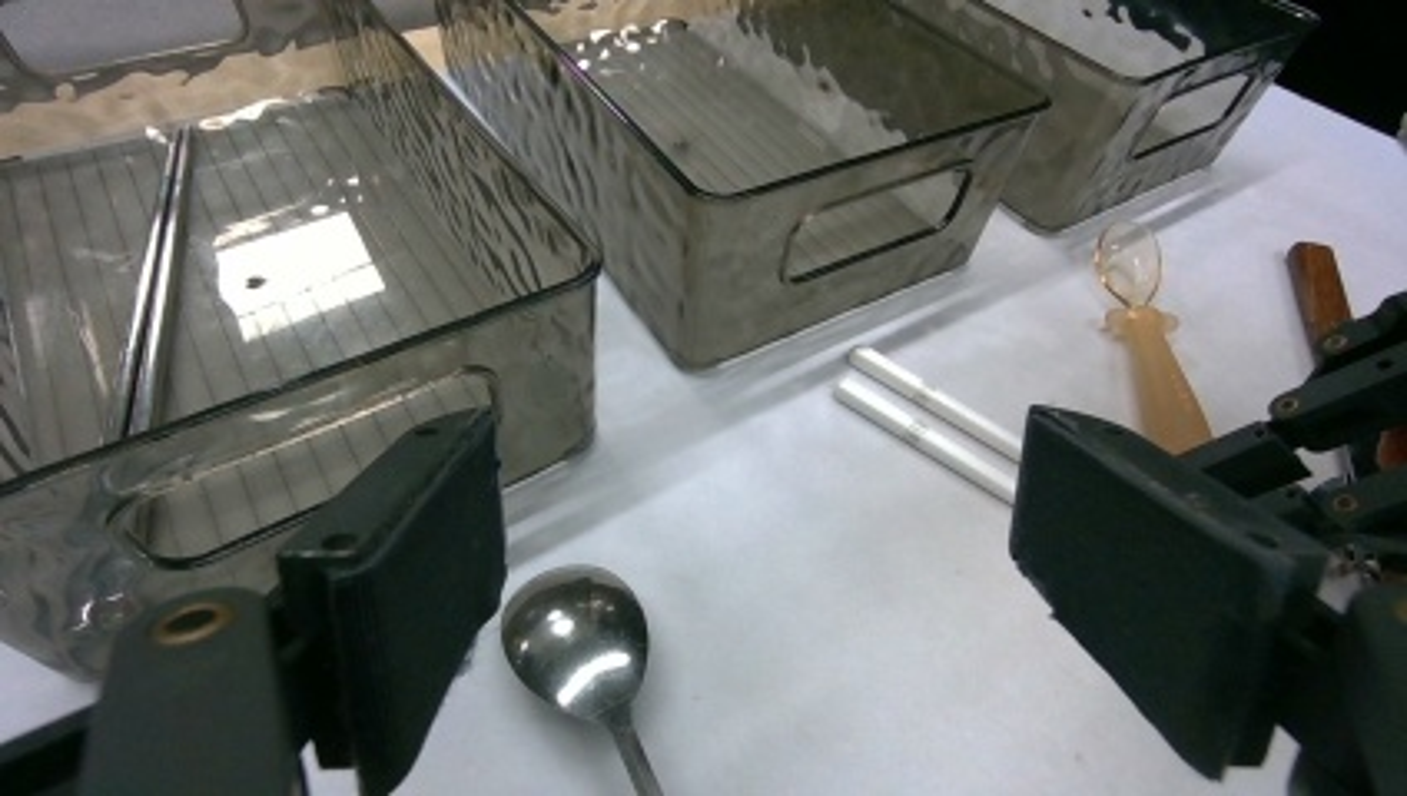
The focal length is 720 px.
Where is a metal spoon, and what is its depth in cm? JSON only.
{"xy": [582, 641], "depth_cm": 18.2}
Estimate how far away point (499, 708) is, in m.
0.182
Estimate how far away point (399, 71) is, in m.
0.259
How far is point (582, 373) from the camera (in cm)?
20.5
